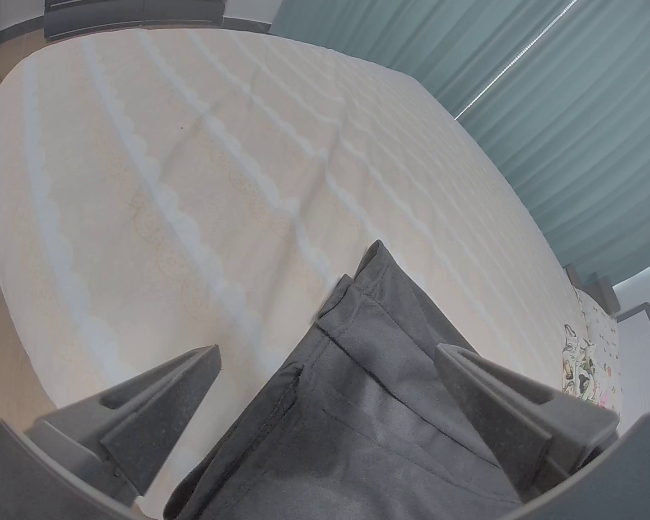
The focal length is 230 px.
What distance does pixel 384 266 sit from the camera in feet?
0.624

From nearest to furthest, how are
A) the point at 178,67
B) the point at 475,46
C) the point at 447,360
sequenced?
the point at 447,360 → the point at 178,67 → the point at 475,46

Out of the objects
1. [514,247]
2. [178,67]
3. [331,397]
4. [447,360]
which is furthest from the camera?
[514,247]

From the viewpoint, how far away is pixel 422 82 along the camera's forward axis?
1.209 metres

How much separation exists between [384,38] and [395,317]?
1.902 meters

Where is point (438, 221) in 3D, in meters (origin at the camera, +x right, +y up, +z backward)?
(0.165, 0.054, -0.318)

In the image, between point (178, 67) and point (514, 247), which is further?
point (514, 247)

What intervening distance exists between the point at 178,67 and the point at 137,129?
0.130 metres

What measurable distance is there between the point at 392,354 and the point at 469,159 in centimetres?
74.2

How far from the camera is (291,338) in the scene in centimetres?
14.9

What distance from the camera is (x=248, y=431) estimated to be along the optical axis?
0.345ft

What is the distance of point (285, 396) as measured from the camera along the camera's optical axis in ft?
0.406

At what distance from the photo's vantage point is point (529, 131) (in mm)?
979

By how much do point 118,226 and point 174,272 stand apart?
4.7 centimetres

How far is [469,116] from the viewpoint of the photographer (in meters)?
1.143

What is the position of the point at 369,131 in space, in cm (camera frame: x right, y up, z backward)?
(7.1, 20.3, -33.5)

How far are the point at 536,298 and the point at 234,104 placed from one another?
71.8cm

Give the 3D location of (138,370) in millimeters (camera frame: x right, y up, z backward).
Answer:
(-95, -59, -96)

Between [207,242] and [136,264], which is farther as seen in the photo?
[207,242]

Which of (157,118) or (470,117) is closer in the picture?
(157,118)

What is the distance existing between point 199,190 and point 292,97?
21.8 centimetres

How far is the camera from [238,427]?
0.107m

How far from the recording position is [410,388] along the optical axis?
16.3 cm
